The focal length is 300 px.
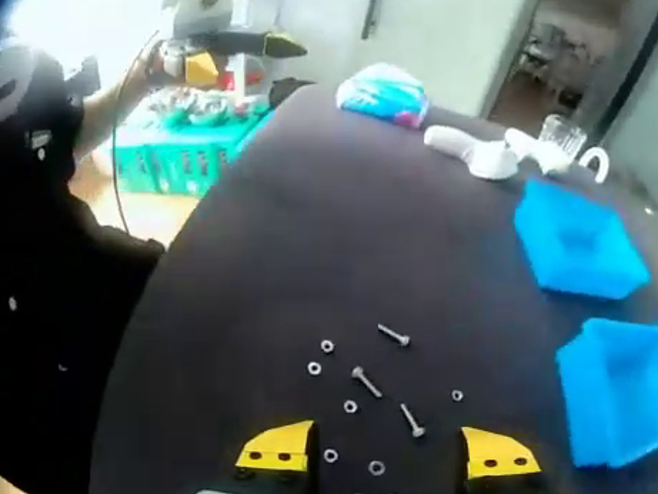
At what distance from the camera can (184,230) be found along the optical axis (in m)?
0.273

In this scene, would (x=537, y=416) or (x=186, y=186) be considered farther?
(x=186, y=186)

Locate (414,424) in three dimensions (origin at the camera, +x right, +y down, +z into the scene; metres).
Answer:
(0.051, 0.113, 0.163)

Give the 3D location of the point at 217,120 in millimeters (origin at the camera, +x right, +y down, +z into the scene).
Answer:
(-551, -602, 1291)

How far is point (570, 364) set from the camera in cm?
17.5

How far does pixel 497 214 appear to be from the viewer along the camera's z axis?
0.313 m

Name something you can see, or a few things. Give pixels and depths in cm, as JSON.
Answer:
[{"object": "green crate", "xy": [176, 142], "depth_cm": 122.4}]

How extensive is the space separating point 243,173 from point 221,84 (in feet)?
4.759

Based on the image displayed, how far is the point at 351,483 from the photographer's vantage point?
0.141m

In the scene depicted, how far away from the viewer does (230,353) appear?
197 millimetres

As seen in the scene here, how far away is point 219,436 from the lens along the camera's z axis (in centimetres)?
15.8

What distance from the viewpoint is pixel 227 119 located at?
1327 millimetres

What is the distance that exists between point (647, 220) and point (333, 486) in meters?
0.761

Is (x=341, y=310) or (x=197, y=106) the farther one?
(x=197, y=106)

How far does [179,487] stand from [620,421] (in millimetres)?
369

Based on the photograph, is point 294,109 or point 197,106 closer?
point 294,109

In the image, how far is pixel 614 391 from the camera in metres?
0.164

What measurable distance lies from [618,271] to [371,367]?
0.275m
